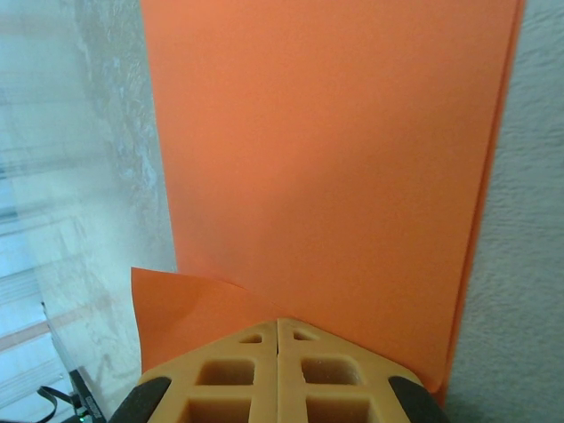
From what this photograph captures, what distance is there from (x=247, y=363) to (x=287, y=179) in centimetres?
3.9

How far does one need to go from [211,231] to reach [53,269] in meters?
0.396

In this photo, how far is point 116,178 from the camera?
6.31 inches

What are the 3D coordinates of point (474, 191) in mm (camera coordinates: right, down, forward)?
(28, -3, 51)

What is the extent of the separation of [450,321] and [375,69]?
4.3 centimetres

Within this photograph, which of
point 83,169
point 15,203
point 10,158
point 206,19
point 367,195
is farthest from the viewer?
point 15,203

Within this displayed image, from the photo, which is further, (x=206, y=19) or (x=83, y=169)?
(x=83, y=169)

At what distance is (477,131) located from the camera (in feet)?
0.159

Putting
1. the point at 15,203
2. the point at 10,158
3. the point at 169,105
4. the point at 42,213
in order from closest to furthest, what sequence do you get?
the point at 169,105, the point at 42,213, the point at 10,158, the point at 15,203

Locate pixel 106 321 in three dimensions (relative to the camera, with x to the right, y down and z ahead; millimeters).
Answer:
(-131, 82, 259)

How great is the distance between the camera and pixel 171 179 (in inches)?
4.70

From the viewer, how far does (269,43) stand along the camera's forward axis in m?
0.072

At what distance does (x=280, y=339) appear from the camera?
7.9cm

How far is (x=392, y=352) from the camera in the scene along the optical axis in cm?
6.9

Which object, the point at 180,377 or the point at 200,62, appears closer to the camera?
the point at 180,377

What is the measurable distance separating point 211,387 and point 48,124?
245 millimetres

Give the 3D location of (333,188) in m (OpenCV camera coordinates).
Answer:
(0.010, -0.004, 0.069)

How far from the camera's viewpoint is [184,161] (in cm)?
10.9

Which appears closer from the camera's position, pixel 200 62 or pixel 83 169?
pixel 200 62

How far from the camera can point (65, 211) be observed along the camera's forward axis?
26.7cm

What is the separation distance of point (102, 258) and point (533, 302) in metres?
0.224

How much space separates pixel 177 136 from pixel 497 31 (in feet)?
0.289

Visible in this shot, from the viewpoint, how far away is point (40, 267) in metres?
0.517
